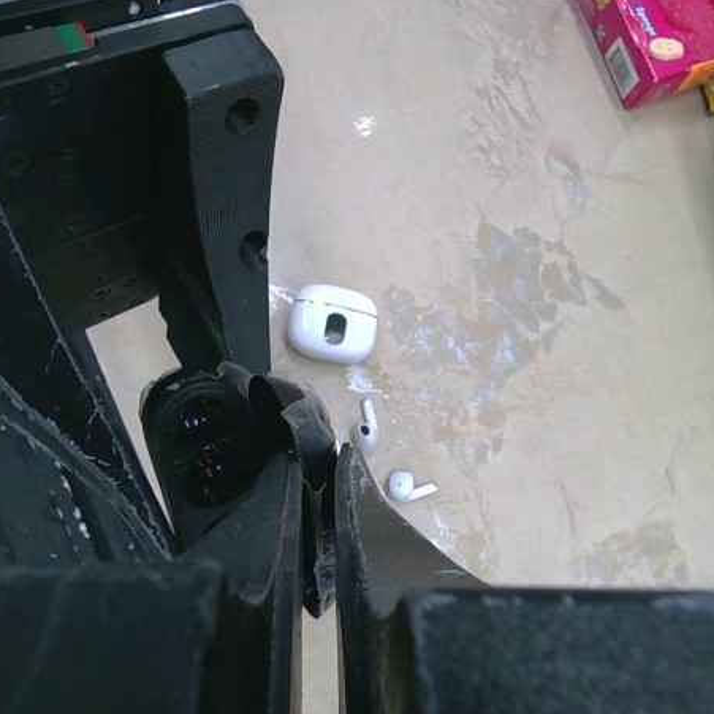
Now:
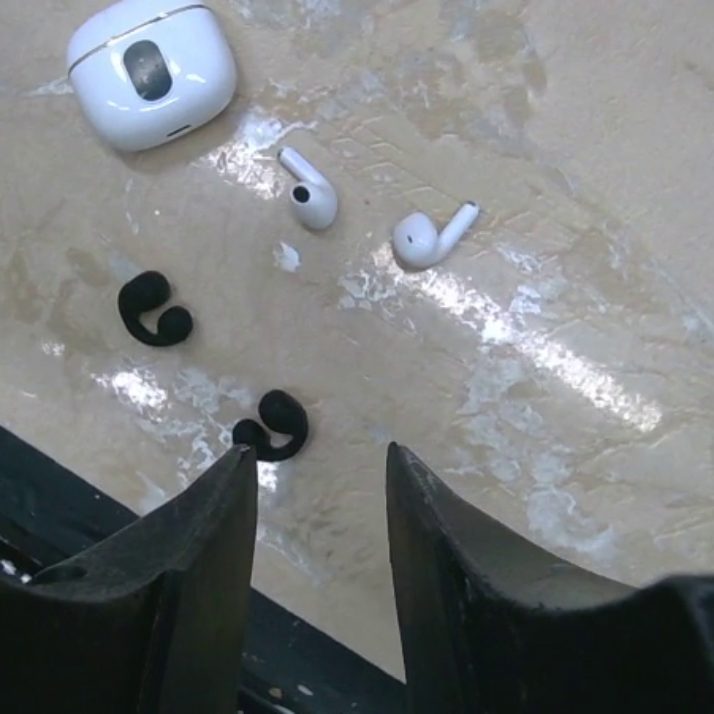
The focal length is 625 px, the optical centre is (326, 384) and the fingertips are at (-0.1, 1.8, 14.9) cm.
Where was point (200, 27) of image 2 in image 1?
[370, 325]
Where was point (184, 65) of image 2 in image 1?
[352, 337]
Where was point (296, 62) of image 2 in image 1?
[397, 363]
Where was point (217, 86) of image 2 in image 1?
[360, 355]
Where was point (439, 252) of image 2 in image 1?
[407, 498]
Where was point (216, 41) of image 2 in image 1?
[372, 335]
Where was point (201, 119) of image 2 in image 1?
[341, 362]
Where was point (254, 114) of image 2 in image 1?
[362, 372]
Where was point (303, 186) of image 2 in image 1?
[367, 426]
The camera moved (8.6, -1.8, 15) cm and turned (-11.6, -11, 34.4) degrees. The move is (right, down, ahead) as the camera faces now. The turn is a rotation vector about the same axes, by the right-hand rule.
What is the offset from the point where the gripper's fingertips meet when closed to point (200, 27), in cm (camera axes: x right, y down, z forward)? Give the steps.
Same point in image 1: (370, 325)
Lens distortion: small
Corrected for the turn = (370, 325) rotated by (11.6, 11, -34.4) degrees = (408, 145)
Shift in x = 408 - 200 = 208 px
Pixels from centre = 408 - 326 = 82 px
Depth = (focal length · move right - pixels from centre · move ahead) / shift = (625 · 8.6 - 82 · 15) / 208 = (5375 - 1230) / 208 = 4145 / 208 = 19.9 cm
Right of the camera ≈ -4.1 cm
Down from the camera ≈ -11.5 cm
From the fingertips = (right, down, depth) - fingertips = (-4.1, -11.5, 19.9) - (-0.1, 1.8, 14.9) = (-4.0, -13.3, 5.0) cm
Between the fingers? no
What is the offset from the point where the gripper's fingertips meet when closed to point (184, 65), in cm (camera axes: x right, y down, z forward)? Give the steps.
Same point in image 1: (352, 337)
Lens distortion: small
Corrected for the turn = (352, 337) rotated by (11.6, 11, -34.4) degrees = (399, 167)
Shift in x = 399 - 184 = 215 px
Pixels from centre = 399 - 326 = 73 px
Depth = (focal length · move right - pixels from centre · move ahead) / shift = (625 · 8.6 - 73 · 15) / 215 = (5375 - 1095) / 215 = 4280 / 215 = 19.9 cm
Right of the camera ≈ -4.6 cm
Down from the camera ≈ -10.3 cm
From the fingertips = (right, down, depth) - fingertips = (-4.6, -10.3, 19.9) - (-0.1, 1.8, 14.9) = (-4.5, -12.1, 5.0) cm
Between the fingers? no
